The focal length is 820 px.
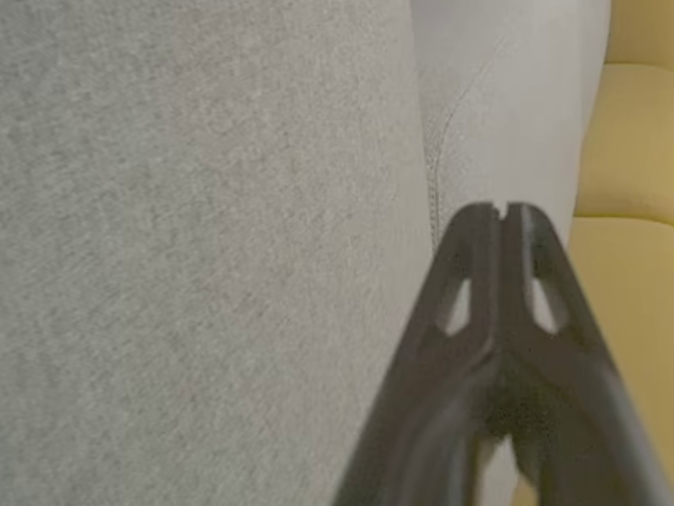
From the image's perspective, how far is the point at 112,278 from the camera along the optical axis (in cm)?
18.3

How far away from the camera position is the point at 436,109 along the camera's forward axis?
0.670m

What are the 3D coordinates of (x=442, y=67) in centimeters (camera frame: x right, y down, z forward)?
(9.6, -16.8, 73.1)

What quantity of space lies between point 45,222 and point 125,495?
66 millimetres

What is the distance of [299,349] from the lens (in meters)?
0.267

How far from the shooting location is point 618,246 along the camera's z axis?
5.343ft

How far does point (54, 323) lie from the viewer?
170 millimetres

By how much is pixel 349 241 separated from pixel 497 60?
1.932 ft

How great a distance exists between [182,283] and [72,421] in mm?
42

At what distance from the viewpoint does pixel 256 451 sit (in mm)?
245

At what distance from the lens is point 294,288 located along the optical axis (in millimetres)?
260

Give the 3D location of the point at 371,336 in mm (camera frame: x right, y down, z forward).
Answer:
(15, 33, 330)

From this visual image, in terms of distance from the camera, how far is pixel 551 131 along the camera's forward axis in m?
1.040

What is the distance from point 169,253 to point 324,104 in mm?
96

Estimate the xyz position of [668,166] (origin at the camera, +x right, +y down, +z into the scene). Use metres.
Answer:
(0.819, -0.208, 1.915)

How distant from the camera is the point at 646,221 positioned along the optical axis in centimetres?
171.5
